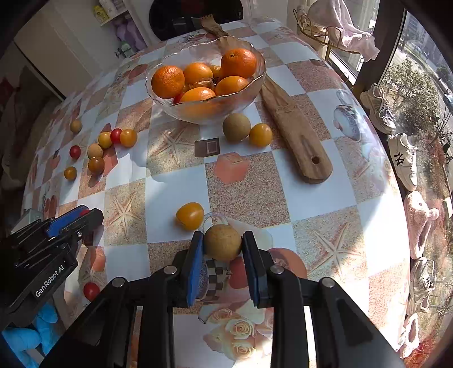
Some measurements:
<question>If you stood behind the lens, would the yellow tomato at (191, 215) be on your right compared to the red tomato at (115, 133)?</question>
<answer>Yes.</answer>
<question>To push the yellow tomato at (191, 215) away from the red tomato at (115, 133), should I put my hand on the left or right side of the yellow tomato at (191, 215), as seen from the camera?</question>
<answer>Left.</answer>
